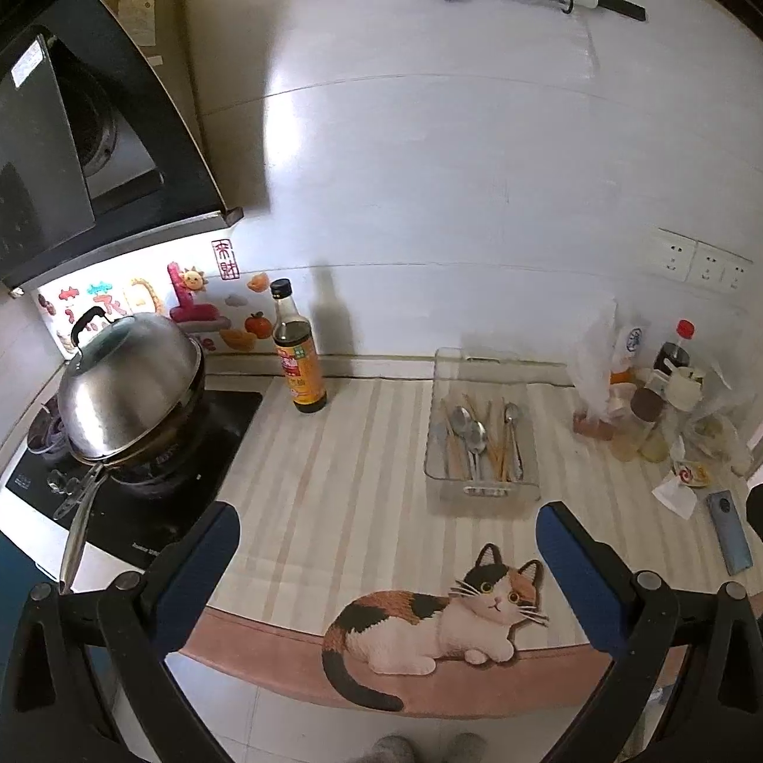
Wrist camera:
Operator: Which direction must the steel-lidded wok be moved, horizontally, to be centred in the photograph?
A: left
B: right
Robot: B: right
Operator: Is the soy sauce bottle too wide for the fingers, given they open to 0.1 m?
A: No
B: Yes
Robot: A: No
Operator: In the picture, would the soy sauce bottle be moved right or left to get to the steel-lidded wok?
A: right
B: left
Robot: B: left
